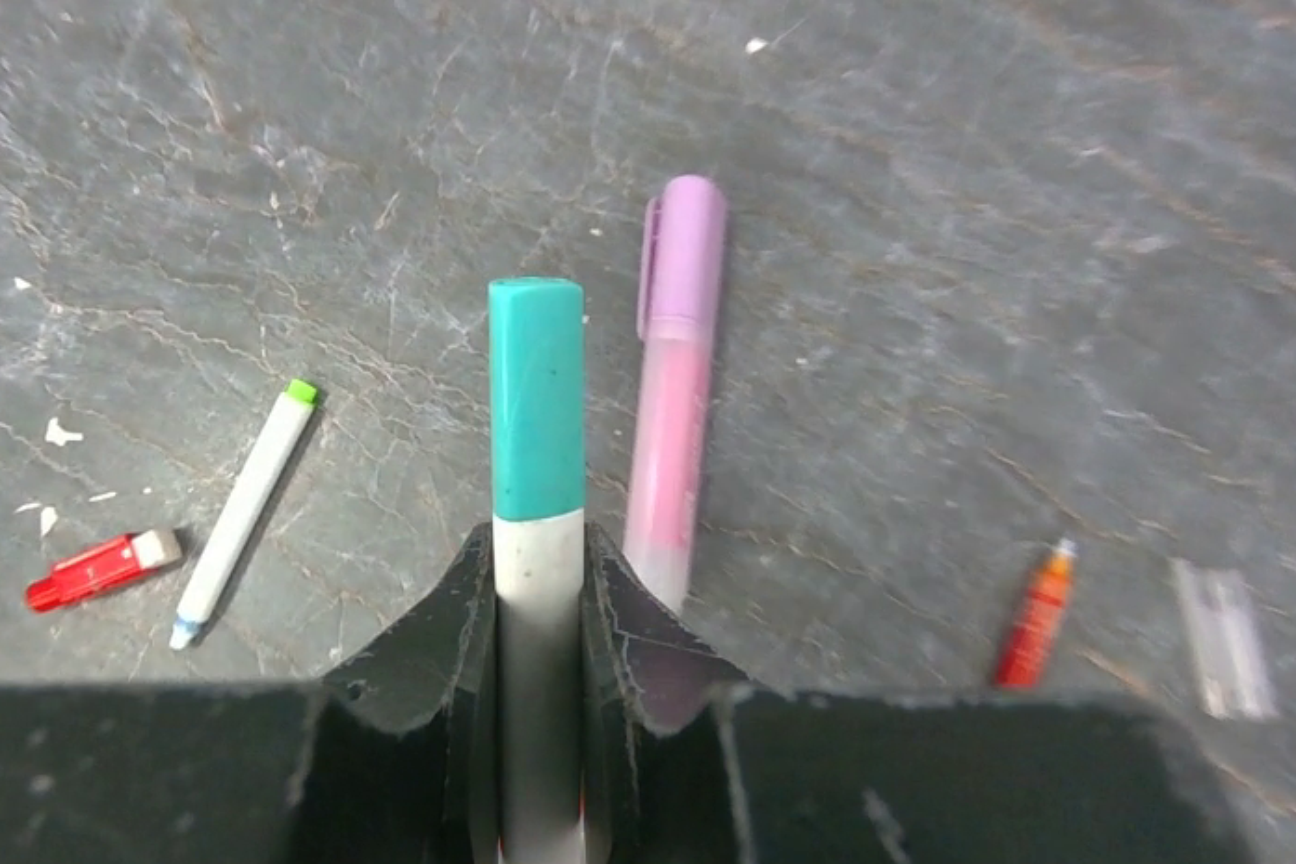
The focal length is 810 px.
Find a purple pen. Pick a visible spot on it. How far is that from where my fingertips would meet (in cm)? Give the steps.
Where the fingertips would meet: pixel (543, 539), depth ~ 15.0 cm
Purple pen: pixel (685, 214), depth ~ 21.2 cm
Forward = object depth - fingertip depth = 21.2 - 15.0 = 6.2 cm
Right of the fingertips ~ 3.7 cm
Down from the fingertips ~ -7.9 cm
Straight-line distance = sqrt(forward**2 + right**2 + down**2) = sqrt(6.2**2 + 3.7**2 + (-7.9)**2) = 10.7 cm
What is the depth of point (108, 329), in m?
0.23
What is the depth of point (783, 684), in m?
0.22
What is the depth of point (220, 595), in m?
0.23
